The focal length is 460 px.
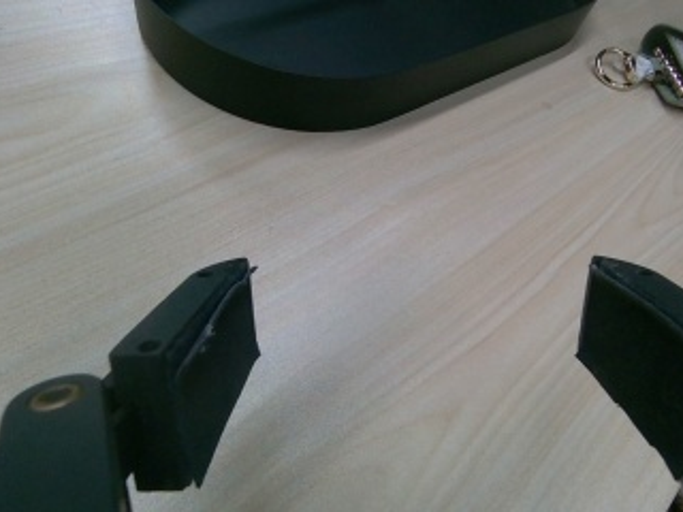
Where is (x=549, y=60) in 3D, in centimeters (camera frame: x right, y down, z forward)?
(12.7, -11.9, 27.2)

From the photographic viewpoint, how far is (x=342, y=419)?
145 mm

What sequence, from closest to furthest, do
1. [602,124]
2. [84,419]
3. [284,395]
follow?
[84,419]
[284,395]
[602,124]

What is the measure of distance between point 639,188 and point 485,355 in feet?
0.46

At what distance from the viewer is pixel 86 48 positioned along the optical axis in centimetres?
20.4

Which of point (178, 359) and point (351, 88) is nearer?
point (178, 359)

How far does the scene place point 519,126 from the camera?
23.4cm

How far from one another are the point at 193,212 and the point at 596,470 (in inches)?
6.60

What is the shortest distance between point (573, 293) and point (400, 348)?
0.268 feet

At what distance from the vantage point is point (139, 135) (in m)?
0.19

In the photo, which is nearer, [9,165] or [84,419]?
[84,419]

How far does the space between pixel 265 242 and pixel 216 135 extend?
54mm

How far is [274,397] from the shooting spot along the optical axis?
5.71 inches

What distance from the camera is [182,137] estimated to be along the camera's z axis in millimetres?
190

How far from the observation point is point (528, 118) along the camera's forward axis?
24.0cm

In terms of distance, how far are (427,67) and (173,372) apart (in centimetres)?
18.0

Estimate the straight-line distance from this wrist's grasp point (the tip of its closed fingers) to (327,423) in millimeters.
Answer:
58

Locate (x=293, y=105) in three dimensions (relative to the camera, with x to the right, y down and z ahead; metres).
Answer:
(-0.019, -0.062, 0.191)

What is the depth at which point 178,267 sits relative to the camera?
16.2 centimetres

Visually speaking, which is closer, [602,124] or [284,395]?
[284,395]

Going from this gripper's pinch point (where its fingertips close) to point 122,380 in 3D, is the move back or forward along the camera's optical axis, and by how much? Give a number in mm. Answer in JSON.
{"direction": "back", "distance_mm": 45}

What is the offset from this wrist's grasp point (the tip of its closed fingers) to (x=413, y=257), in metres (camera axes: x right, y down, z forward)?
(0.011, -0.007, 0.069)

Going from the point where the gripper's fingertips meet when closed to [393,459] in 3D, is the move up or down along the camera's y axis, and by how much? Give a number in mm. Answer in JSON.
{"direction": "down", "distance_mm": 55}

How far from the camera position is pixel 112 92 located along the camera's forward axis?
0.19 m

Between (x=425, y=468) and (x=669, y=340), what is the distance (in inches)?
3.68

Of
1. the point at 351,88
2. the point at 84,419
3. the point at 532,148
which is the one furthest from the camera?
the point at 532,148

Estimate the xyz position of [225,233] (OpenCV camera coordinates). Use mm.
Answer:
(-42, -8, 172)
